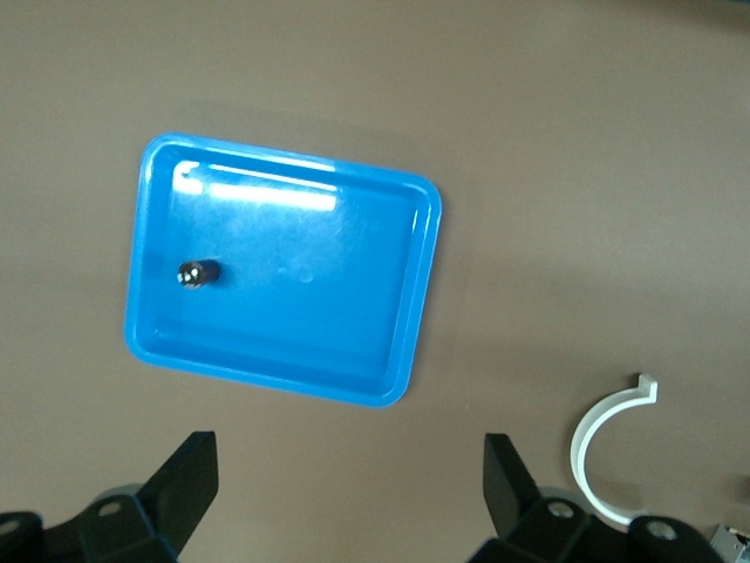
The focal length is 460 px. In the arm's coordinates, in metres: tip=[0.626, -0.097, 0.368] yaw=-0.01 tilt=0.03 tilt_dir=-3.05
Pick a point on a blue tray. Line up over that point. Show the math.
Blue tray: pixel (319, 243)
Going straight down, the gripper lands at: (380, 310)
Gap right in the image: about -0.070 m
Gap up in the image: about 0.079 m
Image right, in the arm's axes = (cos(yaw), sin(yaw)) = (cos(-0.01), sin(-0.01)) = (1.000, -0.010)
Image up, in the arm's axes = (-sin(yaw), cos(yaw)) = (0.010, 1.000)
Move = gap right * image right + gap up * image up = -0.070 * (1.000, -0.010) + 0.079 * (0.010, 1.000) = (-0.069, 0.080) m
Target = tip + move = (0.626, -0.097) + (-0.069, 0.080) = (0.557, -0.017) m
Length of the move = sqrt((-0.069)^2 + 0.080^2) = 0.106 m
Already lined up (within 0.02 m)? 0.106 >= 0.02, so no
